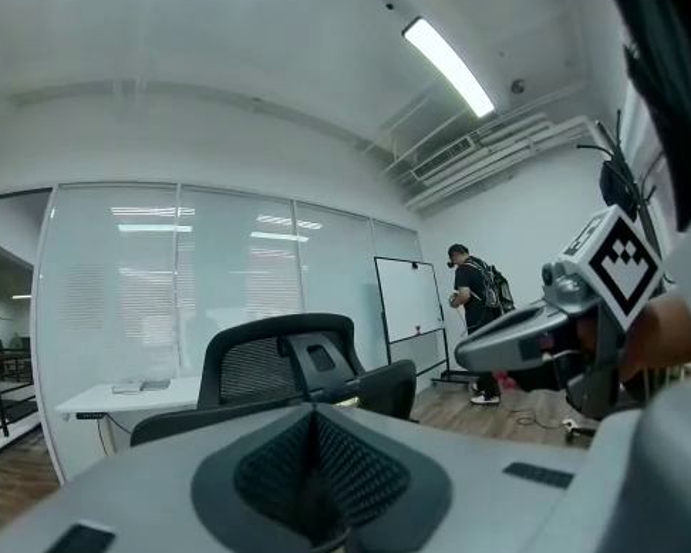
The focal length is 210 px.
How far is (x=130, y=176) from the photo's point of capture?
3.528 ft

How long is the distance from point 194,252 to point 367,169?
2.422m

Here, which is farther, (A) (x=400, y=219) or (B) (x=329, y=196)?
(A) (x=400, y=219)

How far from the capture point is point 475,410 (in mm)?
1824

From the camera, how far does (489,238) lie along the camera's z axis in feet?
9.010

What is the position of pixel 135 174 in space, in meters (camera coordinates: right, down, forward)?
(-1.554, -0.846, 1.108)

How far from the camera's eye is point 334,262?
2.132 metres

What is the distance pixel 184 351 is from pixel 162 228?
0.918m

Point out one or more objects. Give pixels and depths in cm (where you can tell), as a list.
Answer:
- person (475, 317)
- desk (131, 401)
- chair (280, 357): 29.3 cm

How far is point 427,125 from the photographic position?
2.449 metres

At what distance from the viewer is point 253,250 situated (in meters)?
1.635

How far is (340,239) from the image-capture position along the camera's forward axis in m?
2.247

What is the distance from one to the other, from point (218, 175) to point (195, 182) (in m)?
0.210

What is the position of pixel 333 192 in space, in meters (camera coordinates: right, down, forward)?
(-0.118, -0.935, 2.327)

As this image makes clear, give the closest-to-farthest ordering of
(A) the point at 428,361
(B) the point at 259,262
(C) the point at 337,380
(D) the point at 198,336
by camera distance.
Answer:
(C) the point at 337,380 → (D) the point at 198,336 → (B) the point at 259,262 → (A) the point at 428,361

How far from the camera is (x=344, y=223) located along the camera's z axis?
7.663 feet

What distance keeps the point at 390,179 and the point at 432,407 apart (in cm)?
304.5

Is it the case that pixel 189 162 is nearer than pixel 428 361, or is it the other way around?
pixel 189 162
